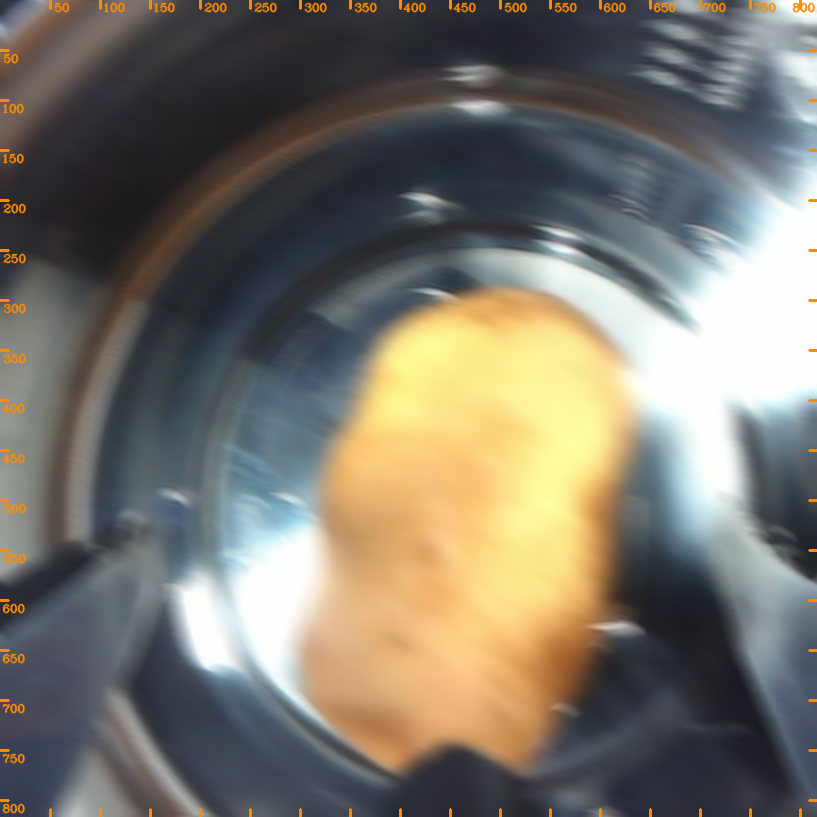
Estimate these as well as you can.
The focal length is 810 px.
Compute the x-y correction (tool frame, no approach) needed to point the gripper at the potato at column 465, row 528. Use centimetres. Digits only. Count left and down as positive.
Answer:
(-0.4, -0.3)
